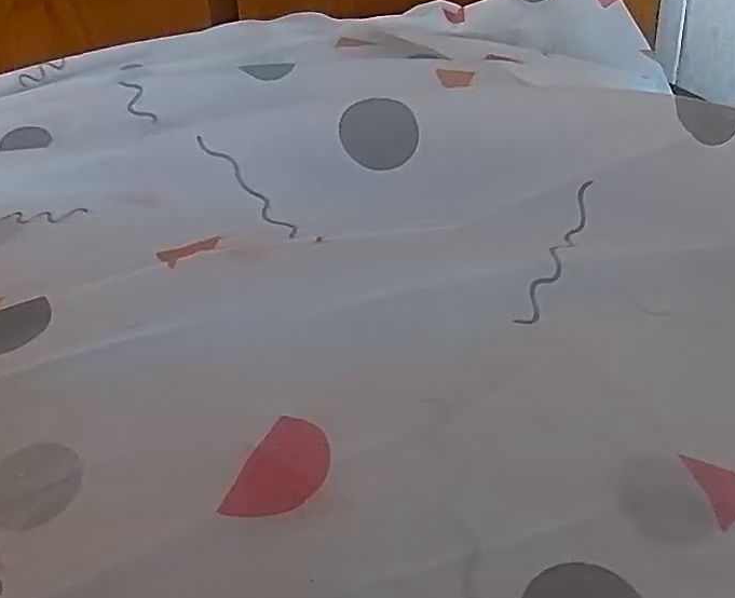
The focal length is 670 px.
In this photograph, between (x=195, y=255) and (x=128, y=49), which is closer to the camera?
(x=195, y=255)

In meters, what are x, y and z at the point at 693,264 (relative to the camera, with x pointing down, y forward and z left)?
(-0.021, 0.237, -0.125)

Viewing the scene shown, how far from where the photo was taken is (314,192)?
0.862ft

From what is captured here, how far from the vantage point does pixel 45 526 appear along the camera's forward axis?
13.8 centimetres

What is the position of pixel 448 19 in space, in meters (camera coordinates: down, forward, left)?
(-0.196, 0.431, -0.061)

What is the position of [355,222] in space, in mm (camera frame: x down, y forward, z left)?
(-29, 251, 4)

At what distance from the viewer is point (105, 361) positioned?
0.188m

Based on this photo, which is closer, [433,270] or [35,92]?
[433,270]

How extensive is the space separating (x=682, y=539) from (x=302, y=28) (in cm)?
41.5

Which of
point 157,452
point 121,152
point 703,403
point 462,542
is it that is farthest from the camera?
point 121,152

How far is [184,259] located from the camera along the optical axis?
23.1 cm

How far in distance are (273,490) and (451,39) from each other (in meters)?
0.358

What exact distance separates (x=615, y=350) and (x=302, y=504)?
110 millimetres

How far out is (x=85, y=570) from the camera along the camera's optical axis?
127 mm

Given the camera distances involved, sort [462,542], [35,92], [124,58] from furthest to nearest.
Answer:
[124,58] > [35,92] > [462,542]

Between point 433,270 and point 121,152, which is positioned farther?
point 121,152

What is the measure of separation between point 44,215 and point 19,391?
12.5cm

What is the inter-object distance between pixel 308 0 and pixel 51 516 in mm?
427

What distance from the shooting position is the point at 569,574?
0.432ft

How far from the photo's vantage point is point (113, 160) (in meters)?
0.291

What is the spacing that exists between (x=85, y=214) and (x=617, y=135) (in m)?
0.221

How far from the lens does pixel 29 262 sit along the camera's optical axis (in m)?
0.240

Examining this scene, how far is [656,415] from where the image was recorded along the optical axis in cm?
17.4
